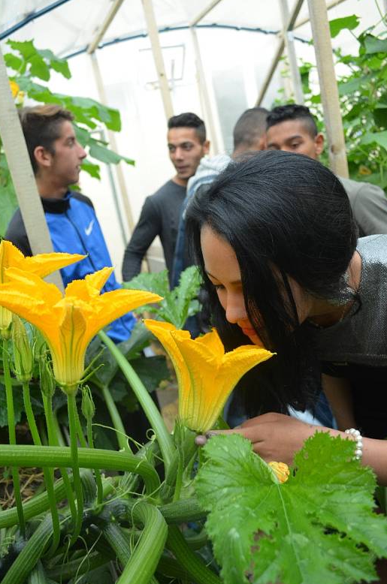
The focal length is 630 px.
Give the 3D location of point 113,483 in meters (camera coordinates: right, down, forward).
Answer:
(-0.10, 0.24, 0.78)

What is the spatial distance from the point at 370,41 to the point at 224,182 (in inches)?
61.0

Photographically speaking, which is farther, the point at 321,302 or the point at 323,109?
the point at 323,109

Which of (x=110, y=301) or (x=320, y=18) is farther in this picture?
(x=320, y=18)

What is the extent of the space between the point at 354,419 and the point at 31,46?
2.32 m

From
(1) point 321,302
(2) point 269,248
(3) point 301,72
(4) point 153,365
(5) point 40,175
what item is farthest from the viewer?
(3) point 301,72

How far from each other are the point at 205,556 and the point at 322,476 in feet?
1.15

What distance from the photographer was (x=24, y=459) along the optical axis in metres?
0.58

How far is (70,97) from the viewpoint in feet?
8.97

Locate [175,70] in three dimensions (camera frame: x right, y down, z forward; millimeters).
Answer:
(-167, -2054, 5820)

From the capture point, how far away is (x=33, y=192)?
0.98m

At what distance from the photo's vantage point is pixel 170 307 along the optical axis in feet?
3.97

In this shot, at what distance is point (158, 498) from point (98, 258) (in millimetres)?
1358

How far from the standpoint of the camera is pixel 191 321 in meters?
2.14

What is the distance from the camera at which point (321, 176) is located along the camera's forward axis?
2.87 feet

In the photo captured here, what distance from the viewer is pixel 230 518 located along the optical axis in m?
0.51

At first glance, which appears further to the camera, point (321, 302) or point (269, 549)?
point (321, 302)

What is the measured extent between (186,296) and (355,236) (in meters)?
0.36

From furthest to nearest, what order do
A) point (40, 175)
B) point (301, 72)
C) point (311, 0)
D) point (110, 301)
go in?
point (301, 72) → point (40, 175) → point (311, 0) → point (110, 301)

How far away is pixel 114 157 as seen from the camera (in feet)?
9.58

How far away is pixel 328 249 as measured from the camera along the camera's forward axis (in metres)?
0.87

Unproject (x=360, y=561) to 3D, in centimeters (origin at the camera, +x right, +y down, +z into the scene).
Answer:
(13, 21, 48)

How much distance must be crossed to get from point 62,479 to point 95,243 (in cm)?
142
